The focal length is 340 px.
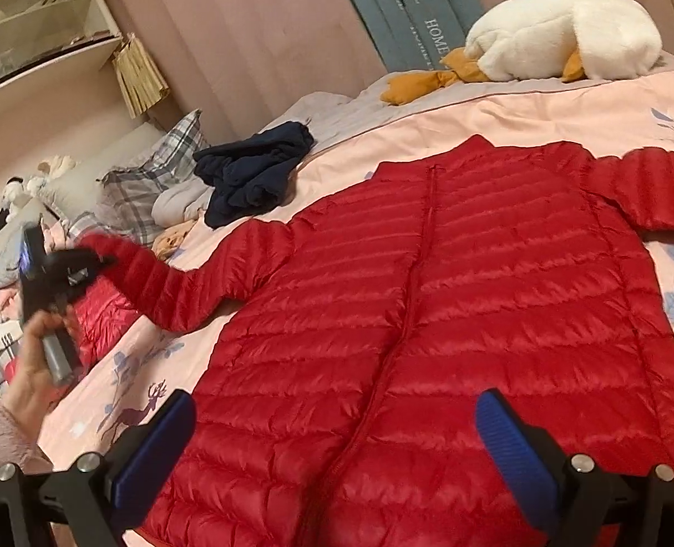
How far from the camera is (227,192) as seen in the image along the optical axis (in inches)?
30.89

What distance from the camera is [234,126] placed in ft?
5.031

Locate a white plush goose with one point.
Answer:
(562, 35)

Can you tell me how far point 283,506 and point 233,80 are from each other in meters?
1.675

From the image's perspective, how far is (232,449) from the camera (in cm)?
20.3

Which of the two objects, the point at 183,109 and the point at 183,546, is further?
the point at 183,109

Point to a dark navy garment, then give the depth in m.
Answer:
[252, 174], 0.741 m

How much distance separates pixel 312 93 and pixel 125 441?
154.9cm

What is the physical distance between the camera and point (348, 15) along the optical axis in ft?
3.502

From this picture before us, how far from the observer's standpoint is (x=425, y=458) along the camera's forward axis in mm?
148

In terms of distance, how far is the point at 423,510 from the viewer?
0.125m

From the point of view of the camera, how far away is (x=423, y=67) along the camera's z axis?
116.6 cm

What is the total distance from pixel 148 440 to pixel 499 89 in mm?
745

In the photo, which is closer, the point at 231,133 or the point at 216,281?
the point at 216,281

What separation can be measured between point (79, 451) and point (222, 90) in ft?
5.205

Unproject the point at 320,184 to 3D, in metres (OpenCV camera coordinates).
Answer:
(-0.036, -0.195, 0.734)

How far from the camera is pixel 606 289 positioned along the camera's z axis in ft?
0.592

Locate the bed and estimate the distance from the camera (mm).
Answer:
[583, 102], 457 mm

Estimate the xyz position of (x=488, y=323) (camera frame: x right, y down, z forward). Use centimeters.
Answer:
(10.2, 3.3, 21.1)

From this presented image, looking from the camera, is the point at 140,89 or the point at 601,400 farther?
the point at 140,89
